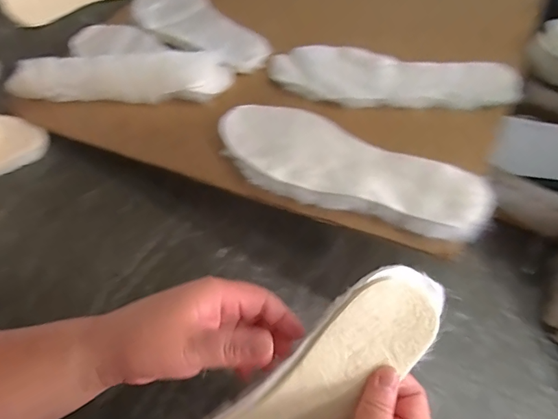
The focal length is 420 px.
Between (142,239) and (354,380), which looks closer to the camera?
(354,380)

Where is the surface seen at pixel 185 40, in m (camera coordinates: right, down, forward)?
(-0.125, -0.225, 0.561)

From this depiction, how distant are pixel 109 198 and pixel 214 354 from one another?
0.306 metres

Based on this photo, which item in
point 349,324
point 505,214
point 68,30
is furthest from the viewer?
point 68,30

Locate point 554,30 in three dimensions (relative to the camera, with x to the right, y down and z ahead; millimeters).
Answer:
(325, -211, 485)

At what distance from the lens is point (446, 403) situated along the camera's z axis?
0.407 metres

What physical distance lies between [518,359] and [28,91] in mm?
655

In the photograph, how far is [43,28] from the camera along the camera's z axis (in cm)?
66.2

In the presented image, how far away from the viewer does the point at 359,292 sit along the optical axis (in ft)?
0.880

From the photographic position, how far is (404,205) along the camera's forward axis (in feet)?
1.234

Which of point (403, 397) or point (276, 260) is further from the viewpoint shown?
point (276, 260)

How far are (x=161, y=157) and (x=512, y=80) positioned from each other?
0.406 metres

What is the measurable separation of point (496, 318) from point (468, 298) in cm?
3.4

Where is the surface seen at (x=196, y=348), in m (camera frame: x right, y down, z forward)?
(-0.051, 0.086, 0.260)

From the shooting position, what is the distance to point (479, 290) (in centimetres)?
47.3

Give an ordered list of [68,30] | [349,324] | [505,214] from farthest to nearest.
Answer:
[68,30] → [505,214] → [349,324]

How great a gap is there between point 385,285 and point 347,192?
0.142m

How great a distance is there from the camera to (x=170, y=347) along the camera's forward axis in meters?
0.258

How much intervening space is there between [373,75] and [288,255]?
0.231m

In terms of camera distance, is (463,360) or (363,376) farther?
(463,360)

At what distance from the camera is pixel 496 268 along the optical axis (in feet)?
1.601

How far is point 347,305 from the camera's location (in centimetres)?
27.0

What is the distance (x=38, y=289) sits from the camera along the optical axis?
458 mm
